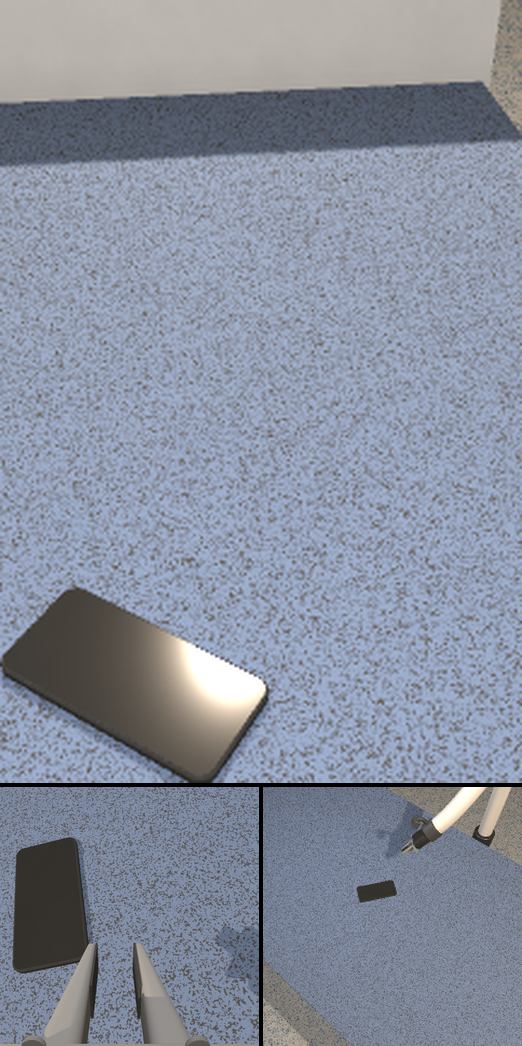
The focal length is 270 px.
What's the depth of the phone at pixel x=48, y=907 in this frame?
26 centimetres.
Estimate the camera's range to pixel x=207, y=852.
28 centimetres.
Next: pixel x=151, y=829 or pixel x=57, y=999, which is closer to the camera?
Pixel x=57, y=999.
Looking at this photo, what's the depth of pixel x=90, y=825?
32 centimetres.
Please tell me the depth of pixel x=162, y=845 as seen from the camera.
29 centimetres.
If I'm looking through this camera, how far away is pixel x=82, y=841?
31 centimetres.
what is distance of pixel x=10, y=914 to the camera
28 centimetres.
